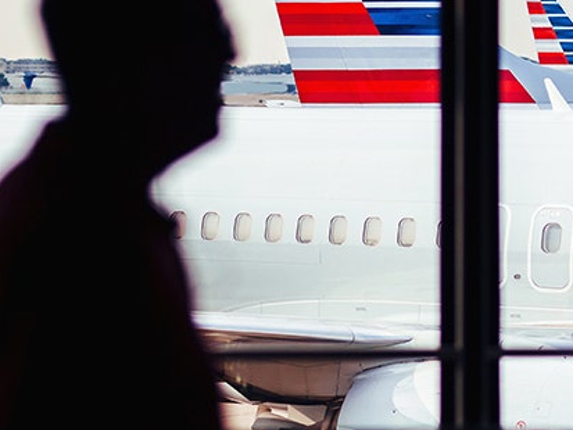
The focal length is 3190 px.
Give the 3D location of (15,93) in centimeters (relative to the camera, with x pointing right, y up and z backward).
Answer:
(-226, 101, -2666)

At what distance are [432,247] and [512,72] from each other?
7.84 metres

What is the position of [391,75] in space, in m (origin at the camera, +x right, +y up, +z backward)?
(0.77, 1.02, -23.44)

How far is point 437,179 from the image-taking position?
720 cm

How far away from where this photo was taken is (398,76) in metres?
23.5

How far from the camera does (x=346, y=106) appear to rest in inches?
847

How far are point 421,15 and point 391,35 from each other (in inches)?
26.1

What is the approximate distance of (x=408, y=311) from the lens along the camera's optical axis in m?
20.1

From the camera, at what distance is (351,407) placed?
50.9 feet

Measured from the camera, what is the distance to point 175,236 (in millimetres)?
2421

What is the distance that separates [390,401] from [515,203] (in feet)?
15.0

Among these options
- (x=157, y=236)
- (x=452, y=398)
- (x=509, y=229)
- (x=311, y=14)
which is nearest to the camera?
(x=157, y=236)

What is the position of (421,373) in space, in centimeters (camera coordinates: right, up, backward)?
(63, -75, -1505)

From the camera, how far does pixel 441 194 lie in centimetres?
719

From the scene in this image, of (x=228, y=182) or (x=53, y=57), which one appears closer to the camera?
(x=53, y=57)

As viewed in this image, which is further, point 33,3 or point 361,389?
point 361,389

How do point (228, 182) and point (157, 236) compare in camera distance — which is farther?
point (228, 182)

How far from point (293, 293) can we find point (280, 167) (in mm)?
828

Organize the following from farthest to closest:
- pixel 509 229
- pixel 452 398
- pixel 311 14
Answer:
1. pixel 311 14
2. pixel 509 229
3. pixel 452 398

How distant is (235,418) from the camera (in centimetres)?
2189

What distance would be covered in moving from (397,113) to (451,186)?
14612mm

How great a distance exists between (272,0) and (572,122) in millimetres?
3924

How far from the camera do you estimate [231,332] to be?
1727cm
